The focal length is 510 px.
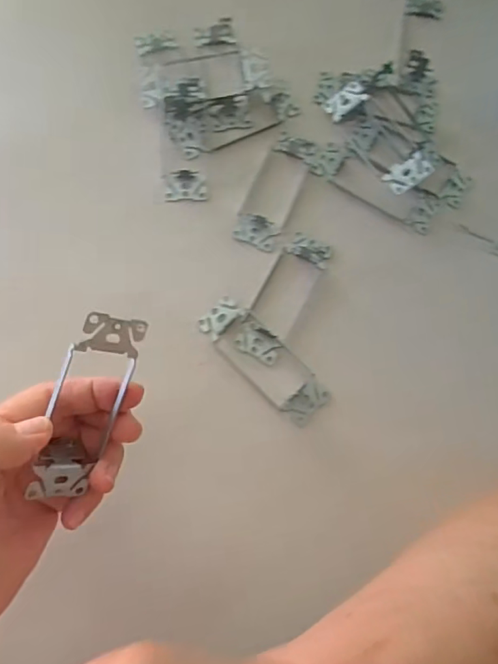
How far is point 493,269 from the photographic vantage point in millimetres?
407

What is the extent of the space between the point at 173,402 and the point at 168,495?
0.065 meters

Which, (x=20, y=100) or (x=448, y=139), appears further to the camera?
(x=448, y=139)

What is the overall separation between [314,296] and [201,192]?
0.120 m

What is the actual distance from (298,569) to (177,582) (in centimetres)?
8.2

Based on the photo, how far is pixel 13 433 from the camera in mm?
235

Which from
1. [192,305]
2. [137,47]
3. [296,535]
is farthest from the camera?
[137,47]

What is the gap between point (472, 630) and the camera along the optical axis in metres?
0.206

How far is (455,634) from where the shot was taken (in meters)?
0.202

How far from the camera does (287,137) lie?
420 millimetres

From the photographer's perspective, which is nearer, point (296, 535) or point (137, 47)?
point (296, 535)

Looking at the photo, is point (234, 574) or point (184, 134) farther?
point (184, 134)

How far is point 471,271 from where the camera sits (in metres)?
0.409

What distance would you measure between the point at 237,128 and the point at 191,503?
0.965ft

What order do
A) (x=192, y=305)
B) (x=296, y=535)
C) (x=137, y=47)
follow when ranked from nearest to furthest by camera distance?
1. (x=296, y=535)
2. (x=192, y=305)
3. (x=137, y=47)

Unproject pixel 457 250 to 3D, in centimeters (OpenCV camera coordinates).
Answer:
(16.7, -6.5, 41.0)

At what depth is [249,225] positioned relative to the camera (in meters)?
0.397

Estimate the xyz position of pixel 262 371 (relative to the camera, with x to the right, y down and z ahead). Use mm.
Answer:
(10, 28, 368)

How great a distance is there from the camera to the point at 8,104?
403mm

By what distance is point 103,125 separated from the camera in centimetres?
40.1

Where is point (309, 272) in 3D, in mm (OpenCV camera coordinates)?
(46, -45, 390)

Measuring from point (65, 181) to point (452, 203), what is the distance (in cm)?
30.6

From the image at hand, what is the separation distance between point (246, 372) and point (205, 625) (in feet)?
0.549
